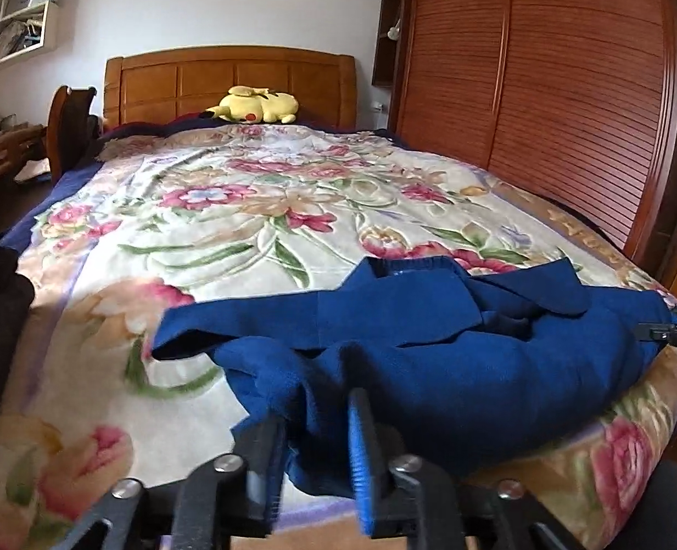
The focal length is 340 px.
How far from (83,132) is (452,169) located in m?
1.435

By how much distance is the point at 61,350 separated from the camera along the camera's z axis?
0.787 ft

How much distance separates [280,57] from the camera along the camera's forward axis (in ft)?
5.284

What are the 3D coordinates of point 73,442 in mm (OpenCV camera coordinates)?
(-188, 113, 163)

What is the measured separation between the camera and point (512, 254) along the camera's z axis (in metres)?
0.560

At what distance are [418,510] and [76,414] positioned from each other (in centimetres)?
25.9

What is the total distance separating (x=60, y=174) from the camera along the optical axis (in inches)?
32.97

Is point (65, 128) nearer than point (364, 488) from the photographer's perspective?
No

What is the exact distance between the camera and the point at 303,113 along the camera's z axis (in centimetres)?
178.1

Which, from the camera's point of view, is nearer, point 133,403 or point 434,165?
point 133,403

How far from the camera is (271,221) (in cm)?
55.9

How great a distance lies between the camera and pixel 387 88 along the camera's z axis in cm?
194.8

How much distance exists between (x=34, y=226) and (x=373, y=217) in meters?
0.703

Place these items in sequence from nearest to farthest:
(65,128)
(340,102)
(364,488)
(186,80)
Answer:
(364,488) → (65,128) → (186,80) → (340,102)

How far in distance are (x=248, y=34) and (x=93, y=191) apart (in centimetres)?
143.0

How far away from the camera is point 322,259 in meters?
0.456

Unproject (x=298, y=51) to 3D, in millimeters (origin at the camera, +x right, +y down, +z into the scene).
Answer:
(-202, -1298, 1637)

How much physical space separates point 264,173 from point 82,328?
27.26 inches

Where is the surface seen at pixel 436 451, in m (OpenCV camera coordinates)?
(0.049, 0.083, 0.142)

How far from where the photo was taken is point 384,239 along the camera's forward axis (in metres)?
0.549

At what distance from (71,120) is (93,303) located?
109.2 cm

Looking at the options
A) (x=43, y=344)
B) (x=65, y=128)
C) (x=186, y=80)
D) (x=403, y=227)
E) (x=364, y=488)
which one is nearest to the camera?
(x=364, y=488)

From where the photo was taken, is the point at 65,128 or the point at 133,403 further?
the point at 65,128
